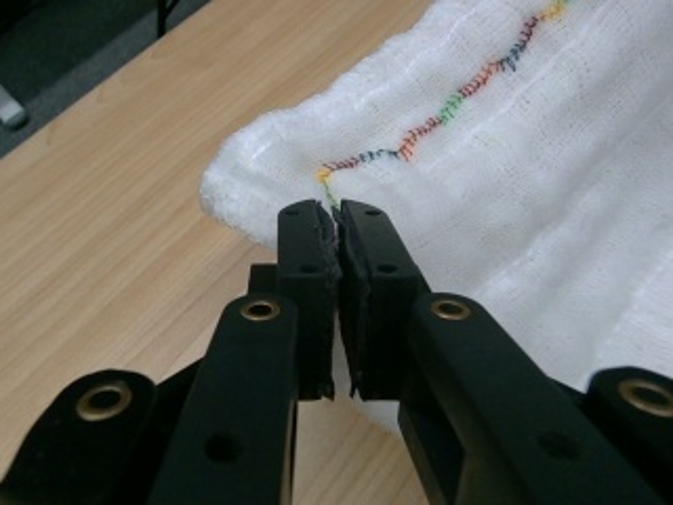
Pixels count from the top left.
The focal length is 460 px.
Is the camera more than 10 cm away from the cloth at pixel (x=589, y=179)?

Yes

Is the camera more than 30 cm away from the spot at (x=669, y=148)?

No

Is the camera more than 3 cm away from the spot at (x=413, y=312)?

Yes

Is the camera more than 50 cm away from the spot at (x=221, y=93)?

No

